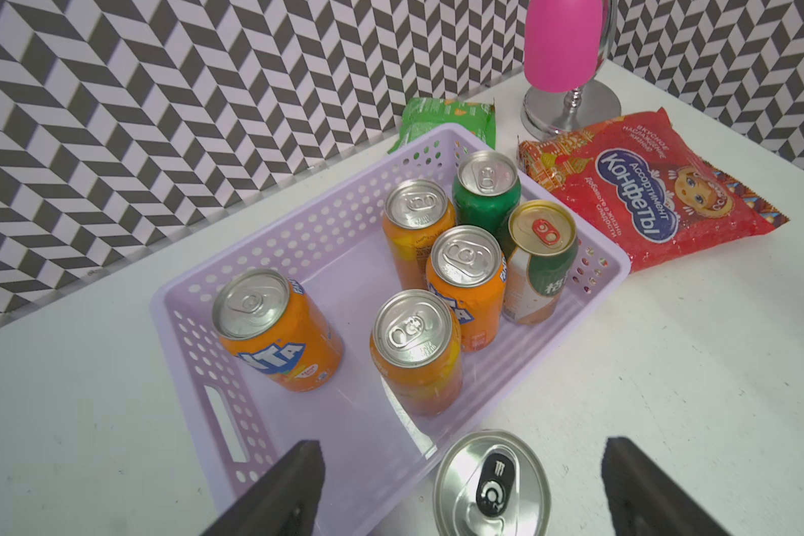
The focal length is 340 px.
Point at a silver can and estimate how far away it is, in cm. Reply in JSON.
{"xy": [492, 496], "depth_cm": 16.3}
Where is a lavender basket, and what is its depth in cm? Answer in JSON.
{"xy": [324, 246], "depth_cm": 38.5}
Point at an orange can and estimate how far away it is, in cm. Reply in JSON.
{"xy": [270, 322], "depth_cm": 23.8}
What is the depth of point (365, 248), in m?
0.41
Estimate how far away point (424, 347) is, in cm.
23.0
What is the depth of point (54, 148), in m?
0.33
